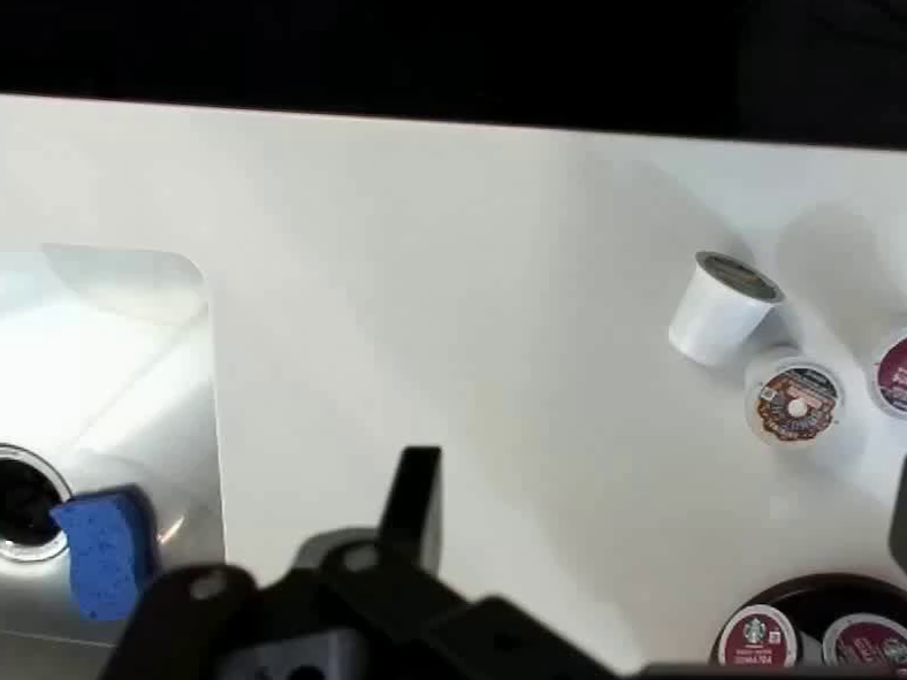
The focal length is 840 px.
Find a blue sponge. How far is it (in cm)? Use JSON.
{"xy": [106, 556], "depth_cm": 78.8}
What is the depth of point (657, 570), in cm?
53.2
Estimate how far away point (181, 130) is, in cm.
47.1
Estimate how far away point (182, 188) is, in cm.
48.2
